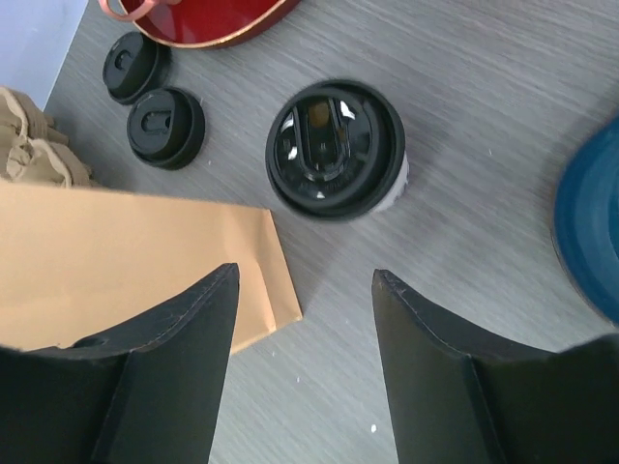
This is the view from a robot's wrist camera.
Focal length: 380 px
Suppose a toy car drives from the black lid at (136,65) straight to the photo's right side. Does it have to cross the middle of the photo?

yes

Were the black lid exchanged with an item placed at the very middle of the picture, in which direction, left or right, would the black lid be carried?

right

